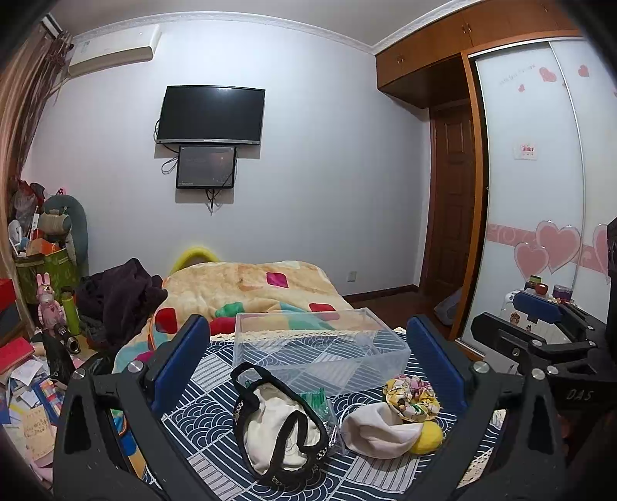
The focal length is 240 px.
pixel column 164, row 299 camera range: 69 centimetres
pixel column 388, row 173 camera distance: 202 centimetres
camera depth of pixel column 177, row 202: 141 centimetres
